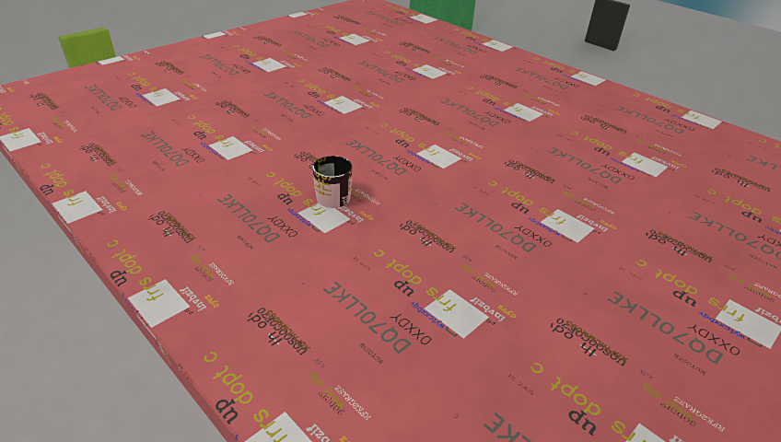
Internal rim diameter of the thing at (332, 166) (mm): 34 mm
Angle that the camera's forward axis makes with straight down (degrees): 51 deg
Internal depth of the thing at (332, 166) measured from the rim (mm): 32 mm
